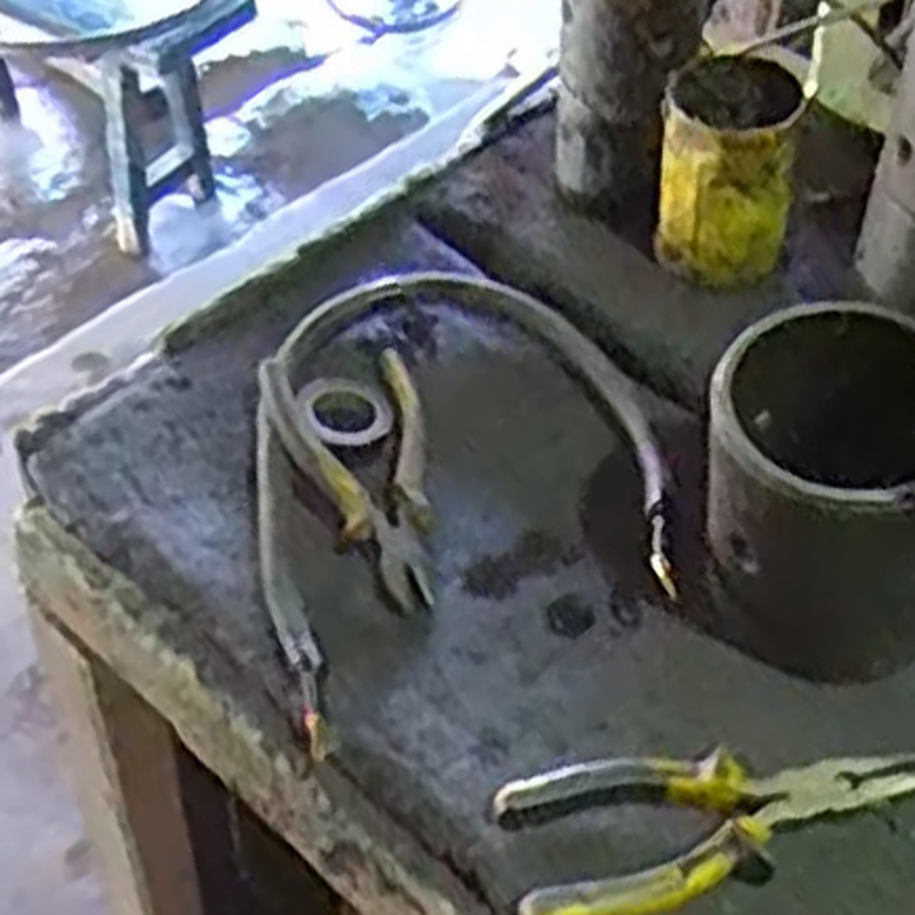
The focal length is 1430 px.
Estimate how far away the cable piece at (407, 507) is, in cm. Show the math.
Endpoints: (260, 586), (648, 417)
Real span ≈ 21.5 cm
Span in the image = √((648 - 260)² + (586 - 417)²) = 423 px
Distance from the camera = focal length × real span / span in the image = 1430 × 21.5 / 423 = 72.7 cm
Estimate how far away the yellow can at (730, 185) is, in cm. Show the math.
Endpoints: (738, 53), (723, 288)
Real span ≈ 13.4 cm
Span in the image = √((738 - 723)² + (288 - 53)²) = 235 px
Distance from the camera = focal length × real span / span in the image = 1430 × 13.4 / 235 = 81.5 cm
